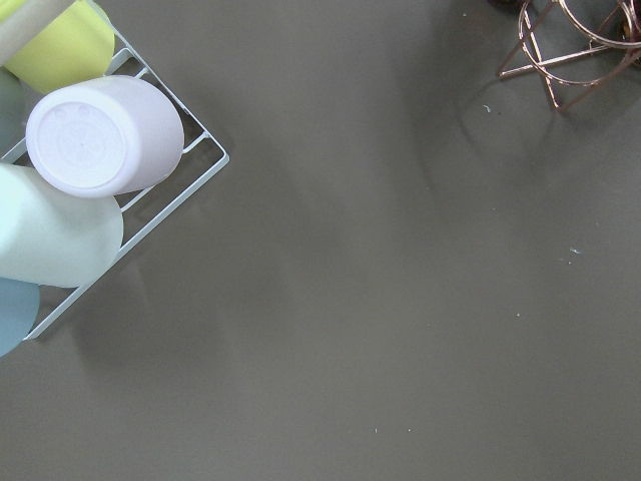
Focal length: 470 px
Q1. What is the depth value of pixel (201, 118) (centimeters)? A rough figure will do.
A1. Roughly 40 cm.

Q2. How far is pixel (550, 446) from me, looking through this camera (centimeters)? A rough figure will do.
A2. Roughly 37 cm.

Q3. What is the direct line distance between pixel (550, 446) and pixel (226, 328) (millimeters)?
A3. Roughly 276 mm.

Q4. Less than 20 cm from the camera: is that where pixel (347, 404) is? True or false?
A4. False.

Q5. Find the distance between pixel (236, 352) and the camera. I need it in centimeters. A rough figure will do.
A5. Roughly 38 cm.

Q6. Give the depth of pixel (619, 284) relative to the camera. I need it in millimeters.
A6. Roughly 381 mm.

